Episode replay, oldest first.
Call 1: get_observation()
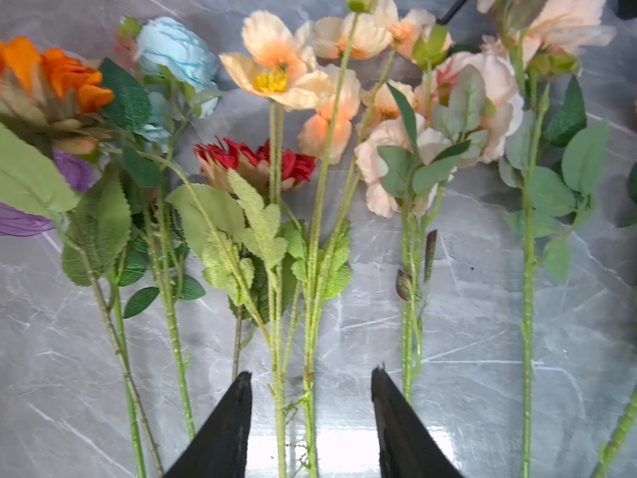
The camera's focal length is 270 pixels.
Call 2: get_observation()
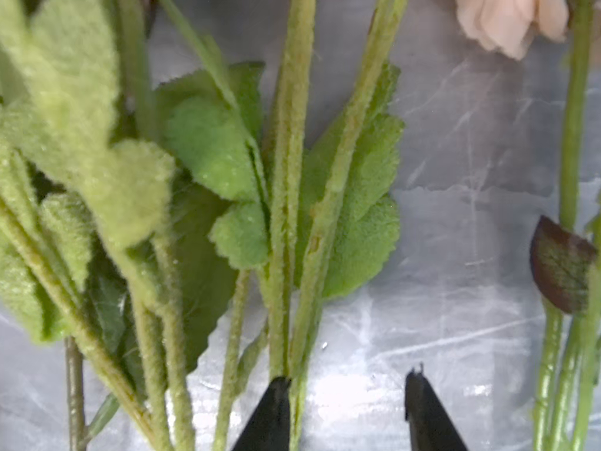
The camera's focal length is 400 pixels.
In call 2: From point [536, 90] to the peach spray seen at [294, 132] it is 77 mm.
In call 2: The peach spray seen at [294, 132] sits 93 mm from the camera.
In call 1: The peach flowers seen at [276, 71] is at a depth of 173 mm.
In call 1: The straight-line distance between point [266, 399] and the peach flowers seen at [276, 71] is 237 mm.
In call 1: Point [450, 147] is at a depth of 186 mm.
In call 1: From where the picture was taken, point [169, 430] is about 235 mm away.
